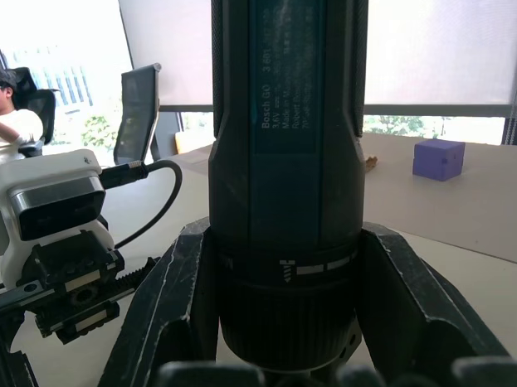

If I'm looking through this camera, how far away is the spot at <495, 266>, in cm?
26.9 cm
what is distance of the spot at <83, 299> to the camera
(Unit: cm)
18.9 cm
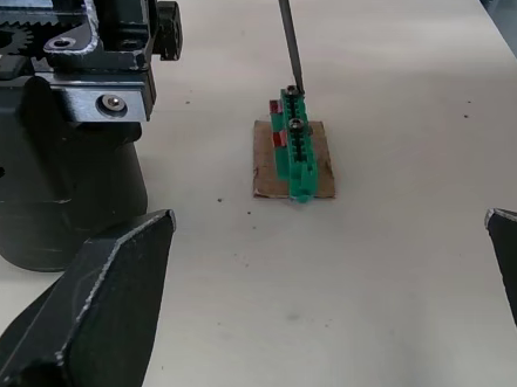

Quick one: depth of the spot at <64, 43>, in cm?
9.9 cm
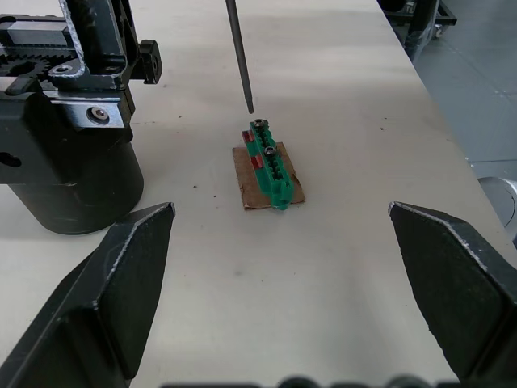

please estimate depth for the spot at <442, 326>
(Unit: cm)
7.6 cm
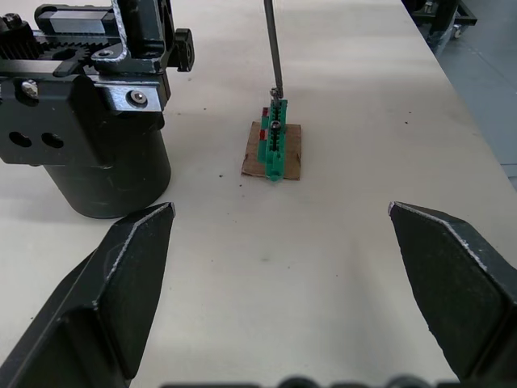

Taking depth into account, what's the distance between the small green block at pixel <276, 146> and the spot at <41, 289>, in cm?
10.8 cm
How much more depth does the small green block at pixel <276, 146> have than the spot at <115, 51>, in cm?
5.4 cm
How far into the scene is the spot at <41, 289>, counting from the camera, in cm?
11.6 cm
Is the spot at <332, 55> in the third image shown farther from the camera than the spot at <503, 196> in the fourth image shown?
yep
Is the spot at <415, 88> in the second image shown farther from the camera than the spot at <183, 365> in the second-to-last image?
yep
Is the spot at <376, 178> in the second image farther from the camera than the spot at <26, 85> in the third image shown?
yep
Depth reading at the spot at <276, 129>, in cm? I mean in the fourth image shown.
14.8 cm
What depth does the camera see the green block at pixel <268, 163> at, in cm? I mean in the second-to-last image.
14.0 cm
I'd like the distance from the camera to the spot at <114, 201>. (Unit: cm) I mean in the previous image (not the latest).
12.8 cm
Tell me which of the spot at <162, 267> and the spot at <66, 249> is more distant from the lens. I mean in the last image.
the spot at <66, 249>
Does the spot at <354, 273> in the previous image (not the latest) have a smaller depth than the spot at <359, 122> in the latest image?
yep
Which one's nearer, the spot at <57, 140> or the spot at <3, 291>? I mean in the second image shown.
the spot at <57, 140>
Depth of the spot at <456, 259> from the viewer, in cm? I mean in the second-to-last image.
7.0 cm
